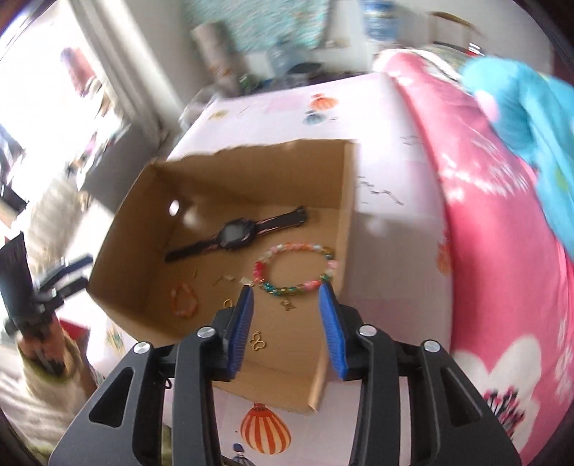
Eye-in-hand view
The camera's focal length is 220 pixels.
Q1. Find the depth of point (x=282, y=67).
A1. It's 58.0 in away.

Q2. Find the depth of point (x=309, y=352).
A2. It's 8.3 in away.

Q3. Find the depth of point (x=243, y=322).
A3. It's 3.4 in away.

Q4. Find the depth of point (x=261, y=268).
A4. It's 11.0 in away.

Q5. Find the depth of point (x=134, y=251).
A5. It's 11.6 in away.

Q6. Find the depth of point (x=419, y=233).
A6. It's 9.6 in away.

Q7. Need depth of point (x=175, y=259) from the camera.
A7. About 12.9 in.

